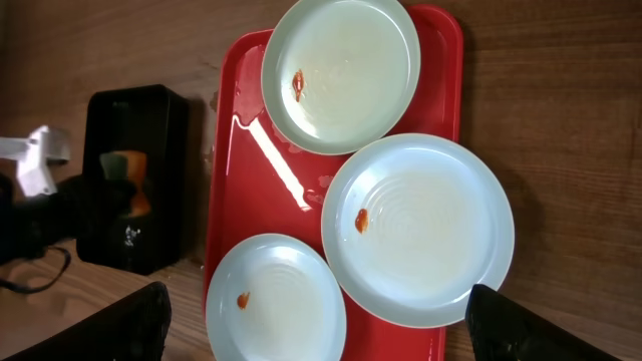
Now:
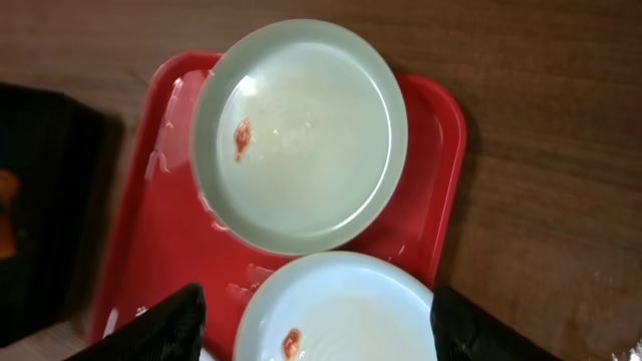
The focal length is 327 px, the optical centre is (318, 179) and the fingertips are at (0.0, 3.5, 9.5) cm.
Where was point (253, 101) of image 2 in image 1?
[302, 55]
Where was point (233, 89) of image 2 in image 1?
[286, 49]
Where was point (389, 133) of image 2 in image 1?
[406, 51]
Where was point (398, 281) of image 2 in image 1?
[435, 149]
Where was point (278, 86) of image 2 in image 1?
[319, 39]
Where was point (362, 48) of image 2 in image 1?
out of view
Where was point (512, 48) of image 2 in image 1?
out of view
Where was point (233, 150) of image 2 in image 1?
[293, 94]
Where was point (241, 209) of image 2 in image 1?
[306, 134]
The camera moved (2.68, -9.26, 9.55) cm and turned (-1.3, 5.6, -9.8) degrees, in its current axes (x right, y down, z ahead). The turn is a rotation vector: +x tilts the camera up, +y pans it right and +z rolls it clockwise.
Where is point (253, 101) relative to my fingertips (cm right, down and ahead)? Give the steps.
In image 1: (302, 55)
Lens distortion: small
With the camera's turn undone = (302, 55) rotated by (1.3, -5.6, 9.8) degrees = (292, 42)
Shift in y = 42 − 101 = -59 px
Pixels from centre = 42 − 179 = -137 px
Depth = (focal length × move down − pixels from centre × move ahead) ÷ shift = (327 × (-9.26) − (-137) × 9.55) ÷ (-59) = (-3028.02 − (-1308.35)) ÷ (-59) = -1719.67 ÷ (-59) = 29.1 cm
Right of the camera = (x − centre x) × depth ÷ focal length = (253 − 318) × 29.1 ÷ 327 = -5.8 cm
Down from the camera = (y − centre y) × depth ÷ focal length = (101 − 179) × 29.1 ÷ 327 = -6.9 cm
Offset = (right, down, depth) − fingertips = (-5.8, -6.9, 29.1) − (0.0, 3.5, 9.5) = (-5.8, -10.4, 19.6) cm
Between the fingers? no
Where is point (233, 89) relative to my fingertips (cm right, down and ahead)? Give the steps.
In image 1: (286, 49)
Lens distortion: small
With the camera's turn undone = (286, 49) rotated by (1.3, -5.6, 9.8) degrees = (277, 32)
Shift in y = 32 − 89 = -57 px
Pixels from centre = 32 − 179 = -147 px
Depth = (focal length × move down − pixels from centre × move ahead) ÷ shift = (327 × (-9.26) − (-147) × 9.55) ÷ (-57) = (-3028.02 − (-1403.85)) ÷ (-57) = -1624.17 ÷ (-57) = 28.5 cm
Right of the camera = (x − centre x) × depth ÷ focal length = (233 − 318) × 28.5 ÷ 327 = -7.4 cm
Down from the camera = (y − centre y) × depth ÷ focal length = (89 − 179) × 28.5 ÷ 327 = -7.8 cm
Offset = (right, down, depth) − fingertips = (-7.4, -7.8, 28.5) − (0.0, 3.5, 9.5) = (-7.4, -11.3, 19.0) cm
Between the fingers? no
